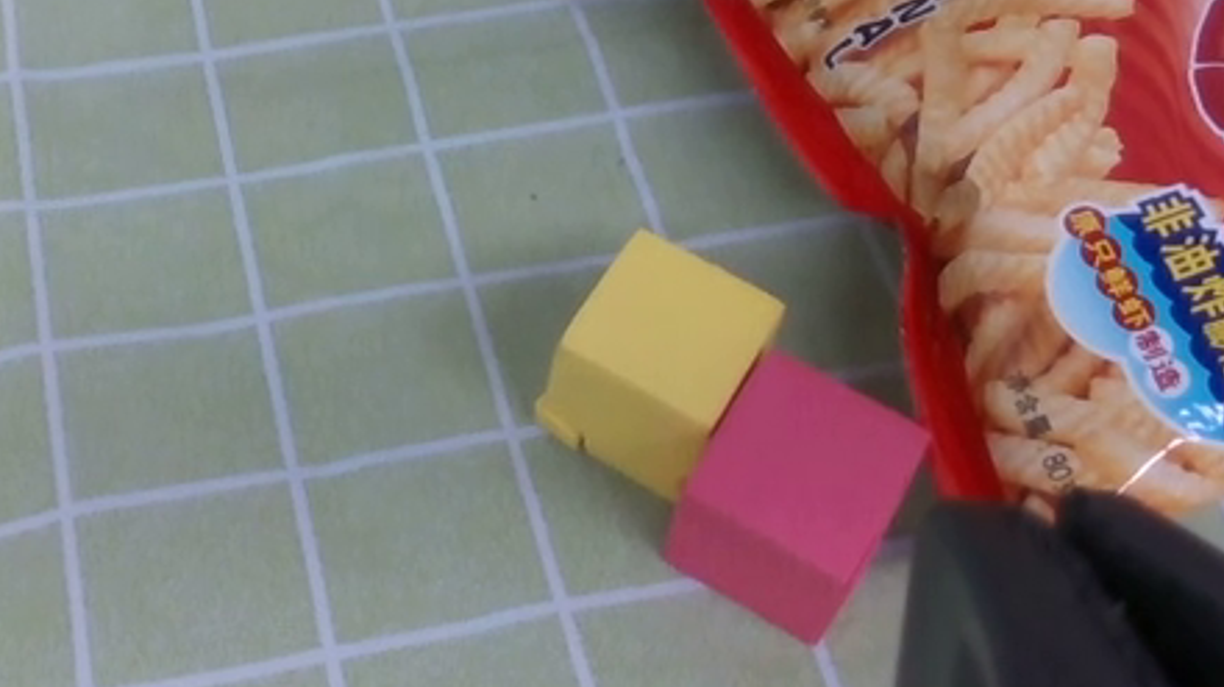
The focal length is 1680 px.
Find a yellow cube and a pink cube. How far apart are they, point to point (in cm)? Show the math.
Yellow cube: at (660, 346), depth: about 33.8 cm
Pink cube: at (796, 485), depth: about 32.0 cm
Difference across the image: about 3.3 cm
Depth difference = 33.8 - 32.0 = 1.8 cm
Distance = sqrt(difference across the image^2 + depth difference^2) = sqrt(3.3^2 + 1.8^2) = 3.8 cm
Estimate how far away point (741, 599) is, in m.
0.34
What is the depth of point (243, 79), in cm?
42.5
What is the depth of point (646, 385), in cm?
33.3
